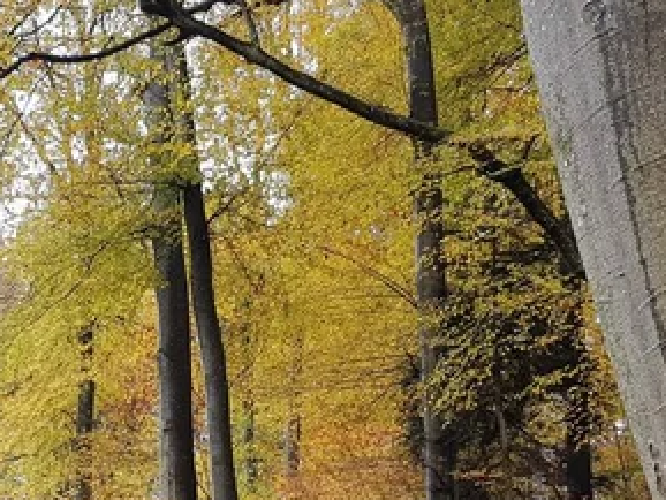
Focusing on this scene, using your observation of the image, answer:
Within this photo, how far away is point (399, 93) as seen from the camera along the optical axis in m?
10.3

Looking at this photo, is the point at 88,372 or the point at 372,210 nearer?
the point at 372,210

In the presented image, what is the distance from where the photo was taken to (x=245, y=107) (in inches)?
345

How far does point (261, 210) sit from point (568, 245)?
5862 mm

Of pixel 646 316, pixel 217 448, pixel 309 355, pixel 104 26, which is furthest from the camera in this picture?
pixel 309 355

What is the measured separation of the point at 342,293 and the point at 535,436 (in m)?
3.08

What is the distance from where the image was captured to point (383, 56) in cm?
1045

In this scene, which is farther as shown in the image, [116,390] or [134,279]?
[116,390]

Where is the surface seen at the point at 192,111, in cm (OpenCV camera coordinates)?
(-133, -130, 859)

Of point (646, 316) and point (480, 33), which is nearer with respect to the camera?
point (646, 316)

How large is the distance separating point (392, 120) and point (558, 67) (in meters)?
1.96

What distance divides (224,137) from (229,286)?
241 cm

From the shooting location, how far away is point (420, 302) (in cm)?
918

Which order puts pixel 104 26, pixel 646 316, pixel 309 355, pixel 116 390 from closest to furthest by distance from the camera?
pixel 646 316 < pixel 104 26 < pixel 309 355 < pixel 116 390

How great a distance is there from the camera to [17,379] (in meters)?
11.7

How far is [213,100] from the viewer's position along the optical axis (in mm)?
8645

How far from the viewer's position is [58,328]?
9375mm

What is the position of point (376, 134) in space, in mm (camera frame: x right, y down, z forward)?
(430, -1159, 9341)

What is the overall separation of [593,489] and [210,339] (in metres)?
5.72

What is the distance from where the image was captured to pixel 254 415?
13.7 metres

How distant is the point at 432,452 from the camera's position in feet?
30.3

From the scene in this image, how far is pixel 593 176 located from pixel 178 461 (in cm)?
787

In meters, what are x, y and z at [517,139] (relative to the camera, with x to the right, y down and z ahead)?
(0.95, -0.57, 4.84)
